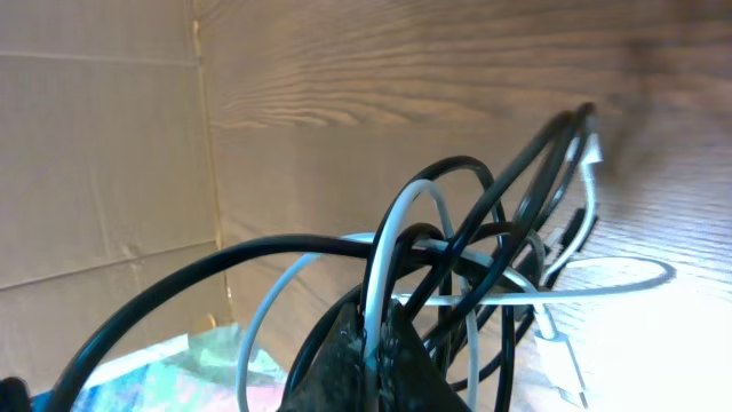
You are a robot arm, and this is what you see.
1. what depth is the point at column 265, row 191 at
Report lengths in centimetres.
61.8
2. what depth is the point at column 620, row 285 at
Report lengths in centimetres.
22.9
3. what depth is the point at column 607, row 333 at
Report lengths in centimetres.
24.1
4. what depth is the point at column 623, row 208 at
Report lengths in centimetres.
22.3
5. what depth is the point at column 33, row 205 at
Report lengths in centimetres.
62.9
